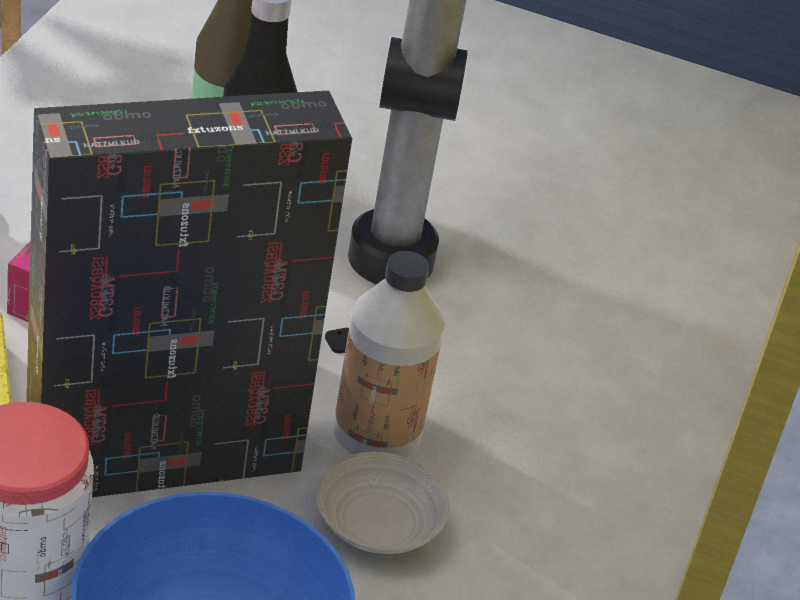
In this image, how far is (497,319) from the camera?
5.234 ft

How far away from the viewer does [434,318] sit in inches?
54.66

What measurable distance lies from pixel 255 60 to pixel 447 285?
0.835 feet

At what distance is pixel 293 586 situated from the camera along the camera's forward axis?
1.305m

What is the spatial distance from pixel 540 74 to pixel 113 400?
2.355 feet

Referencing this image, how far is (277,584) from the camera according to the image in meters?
1.310

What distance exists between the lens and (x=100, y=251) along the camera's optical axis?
4.048ft

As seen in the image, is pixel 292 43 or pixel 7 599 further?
pixel 292 43

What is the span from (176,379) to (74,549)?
0.150m

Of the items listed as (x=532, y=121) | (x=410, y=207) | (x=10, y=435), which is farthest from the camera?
(x=532, y=121)

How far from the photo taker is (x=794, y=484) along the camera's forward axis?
276.5 centimetres

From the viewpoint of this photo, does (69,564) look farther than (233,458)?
No

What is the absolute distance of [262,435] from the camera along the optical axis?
1.391 m

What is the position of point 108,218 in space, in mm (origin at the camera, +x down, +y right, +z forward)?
(-51, -183, 1218)

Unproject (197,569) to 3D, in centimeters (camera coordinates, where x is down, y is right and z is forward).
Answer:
(18.3, -13.8, 131.6)

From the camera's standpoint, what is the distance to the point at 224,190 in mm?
1232

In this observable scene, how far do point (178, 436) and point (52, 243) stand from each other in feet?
0.680
